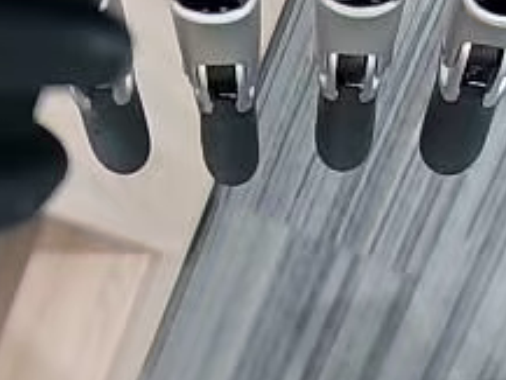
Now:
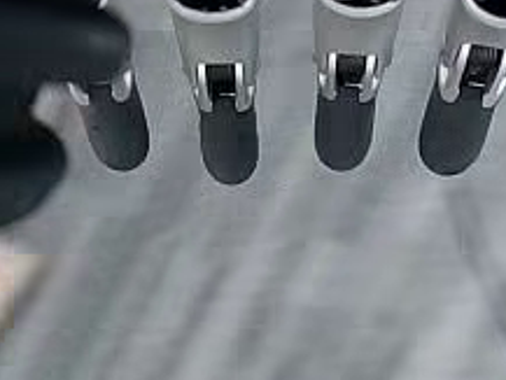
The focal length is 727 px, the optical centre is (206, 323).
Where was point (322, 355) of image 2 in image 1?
out of view
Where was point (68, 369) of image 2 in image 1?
out of view
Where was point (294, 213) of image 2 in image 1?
[479, 208]
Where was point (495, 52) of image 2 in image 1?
on the gripper
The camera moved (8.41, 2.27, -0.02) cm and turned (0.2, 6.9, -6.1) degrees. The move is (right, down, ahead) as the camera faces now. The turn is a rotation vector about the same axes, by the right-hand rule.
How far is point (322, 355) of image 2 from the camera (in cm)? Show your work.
Match in image 1: out of view, so can't triangulate
Depth ≈ 62.1 cm
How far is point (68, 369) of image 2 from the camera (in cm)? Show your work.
Match in image 1: out of view, so can't triangulate
Depth ≈ 65.8 cm
